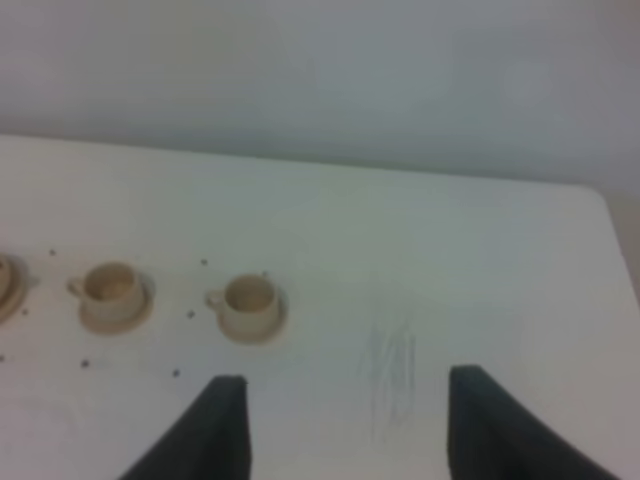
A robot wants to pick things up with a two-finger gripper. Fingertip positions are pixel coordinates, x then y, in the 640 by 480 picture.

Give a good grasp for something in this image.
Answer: [[207, 310], [284, 321]]

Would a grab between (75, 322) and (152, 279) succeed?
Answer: Yes

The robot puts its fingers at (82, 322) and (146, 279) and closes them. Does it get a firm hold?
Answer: Yes

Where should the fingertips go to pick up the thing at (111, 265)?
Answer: [[76, 313], [152, 286]]

